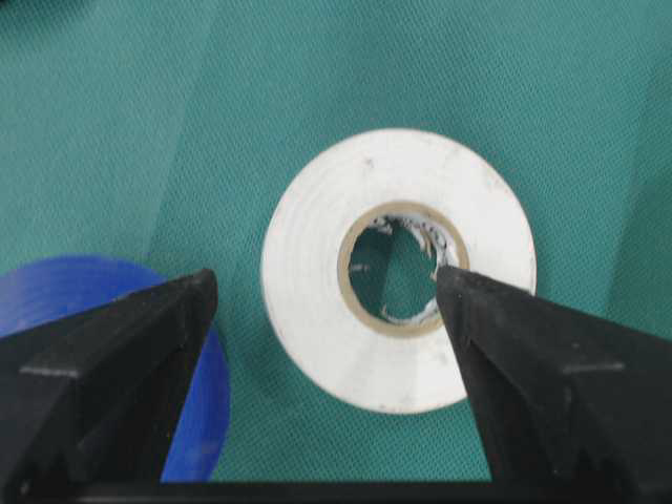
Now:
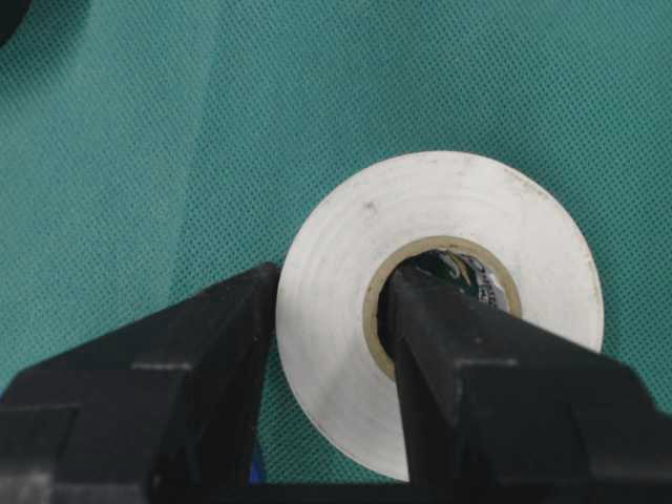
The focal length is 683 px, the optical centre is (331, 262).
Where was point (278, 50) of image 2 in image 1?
[271, 15]
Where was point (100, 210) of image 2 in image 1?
[104, 134]
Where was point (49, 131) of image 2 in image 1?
[65, 61]
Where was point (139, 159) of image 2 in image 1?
[142, 93]
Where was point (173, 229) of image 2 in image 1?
[167, 157]
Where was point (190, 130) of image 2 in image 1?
[189, 74]
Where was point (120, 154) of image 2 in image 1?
[126, 88]
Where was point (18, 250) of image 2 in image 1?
[27, 161]
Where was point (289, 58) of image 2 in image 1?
[279, 22]
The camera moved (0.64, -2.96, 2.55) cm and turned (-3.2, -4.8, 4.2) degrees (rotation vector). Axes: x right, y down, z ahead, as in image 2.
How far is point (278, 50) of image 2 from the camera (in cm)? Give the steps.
Match in image 1: (271, 15)
Lens distortion: small
With the camera's turn undone = (271, 15) rotated by (3.2, 4.8, -4.2) degrees = (308, -25)
Parallax in y = -25 − 50 = -75 px
Pixels from centre = -25 − 262 = -287 px
Depth = (focal length × move down − pixels from centre × move ahead) ÷ parallax = (683 × (-2.96) − (-287) × 2.55) ÷ (-75) = (-2021.68 − (-731.85)) ÷ (-75) = -1289.83 ÷ (-75) = 17.2 cm
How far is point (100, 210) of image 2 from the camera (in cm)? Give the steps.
Match in image 1: (104, 134)
Lens distortion: small
With the camera's turn undone = (104, 134) rotated by (3.2, 4.8, -4.2) degrees = (154, 112)
Parallax in y = 112 − 210 = -98 px
Pixels from centre = 112 − 262 = -150 px
Depth = (focal length × move down − pixels from centre × move ahead) ÷ parallax = (683 × (-2.96) − (-150) × 2.55) ÷ (-98) = (-2021.68 − (-382.5)) ÷ (-98) = -1639.18 ÷ (-98) = 16.7 cm
